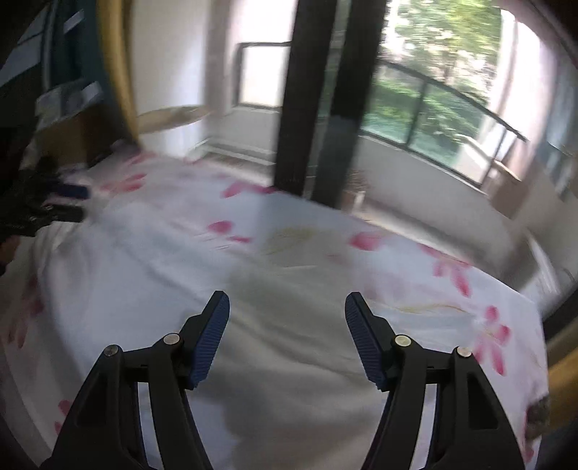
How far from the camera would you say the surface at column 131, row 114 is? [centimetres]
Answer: 33.1 cm or so.
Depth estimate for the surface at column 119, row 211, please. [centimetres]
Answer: About 26.3 cm from the camera.
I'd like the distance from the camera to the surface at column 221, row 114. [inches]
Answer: Estimated at 63.0 in.
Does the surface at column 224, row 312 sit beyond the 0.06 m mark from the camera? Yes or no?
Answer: Yes
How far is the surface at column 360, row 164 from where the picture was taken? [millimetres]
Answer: 1517 mm from the camera.
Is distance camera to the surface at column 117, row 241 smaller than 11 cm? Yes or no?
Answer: No
